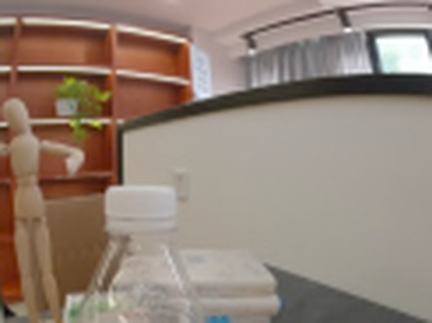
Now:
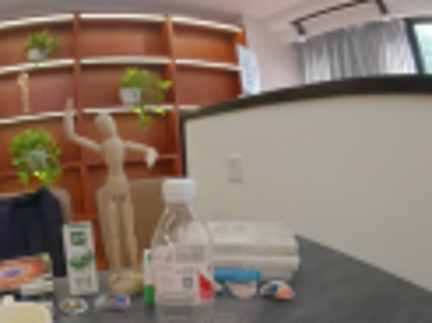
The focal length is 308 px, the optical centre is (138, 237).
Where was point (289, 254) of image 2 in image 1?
[266, 294]
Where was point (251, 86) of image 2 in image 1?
[202, 90]
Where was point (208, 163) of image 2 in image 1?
[149, 178]
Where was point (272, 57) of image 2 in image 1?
[218, 71]
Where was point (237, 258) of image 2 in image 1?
[196, 301]
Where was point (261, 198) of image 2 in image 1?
[212, 218]
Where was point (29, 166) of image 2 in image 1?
out of view
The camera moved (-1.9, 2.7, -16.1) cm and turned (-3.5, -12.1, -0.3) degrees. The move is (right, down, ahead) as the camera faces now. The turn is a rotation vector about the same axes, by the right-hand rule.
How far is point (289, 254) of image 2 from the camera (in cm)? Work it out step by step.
In image 1: (266, 294)
Lens distortion: too large to triangulate
Depth by eye ≈ 52.9 cm
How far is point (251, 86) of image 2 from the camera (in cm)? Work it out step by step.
In image 1: (202, 90)
Lens distortion: too large to triangulate
Depth by eye ≈ 98.7 cm
